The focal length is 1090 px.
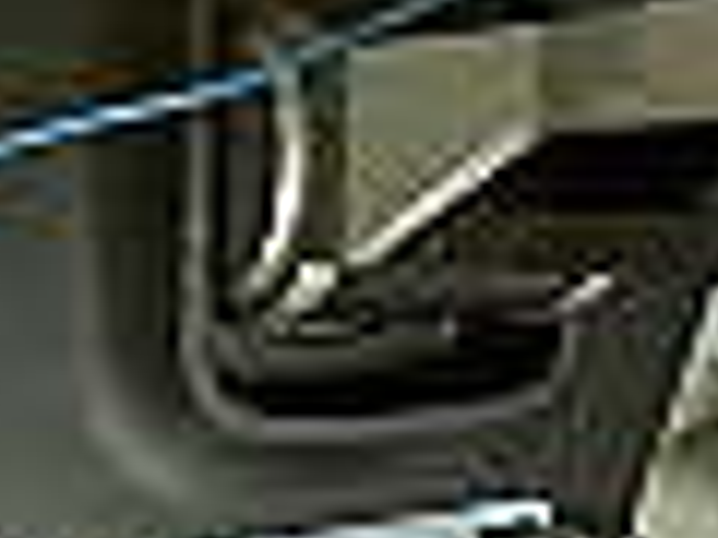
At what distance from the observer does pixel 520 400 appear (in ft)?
1.709

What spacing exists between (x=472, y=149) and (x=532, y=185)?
0.029 m

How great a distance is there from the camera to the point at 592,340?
598mm

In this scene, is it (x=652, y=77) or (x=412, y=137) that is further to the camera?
(x=412, y=137)

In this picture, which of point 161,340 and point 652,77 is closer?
point 652,77

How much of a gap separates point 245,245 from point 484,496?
219 mm

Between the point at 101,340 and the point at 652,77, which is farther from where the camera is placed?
the point at 101,340

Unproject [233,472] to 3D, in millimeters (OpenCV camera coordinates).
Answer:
(-53, 86, 453)

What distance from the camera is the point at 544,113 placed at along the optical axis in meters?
0.323

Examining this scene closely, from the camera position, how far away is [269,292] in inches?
15.72

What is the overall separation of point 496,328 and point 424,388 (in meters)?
0.067

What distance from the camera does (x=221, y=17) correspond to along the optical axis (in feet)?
1.373

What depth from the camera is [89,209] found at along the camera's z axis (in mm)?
417

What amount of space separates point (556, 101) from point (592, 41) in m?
0.020

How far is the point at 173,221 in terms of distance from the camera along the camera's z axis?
41.8 centimetres

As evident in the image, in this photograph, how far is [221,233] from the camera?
16.20 inches

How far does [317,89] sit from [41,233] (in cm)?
12.0

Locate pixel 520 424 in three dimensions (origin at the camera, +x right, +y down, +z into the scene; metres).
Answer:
(0.083, 0.081, 0.563)

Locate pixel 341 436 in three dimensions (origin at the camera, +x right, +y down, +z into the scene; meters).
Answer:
(-0.008, 0.071, 0.457)

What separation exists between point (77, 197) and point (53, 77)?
4.7 centimetres

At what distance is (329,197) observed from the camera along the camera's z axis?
37.7 centimetres
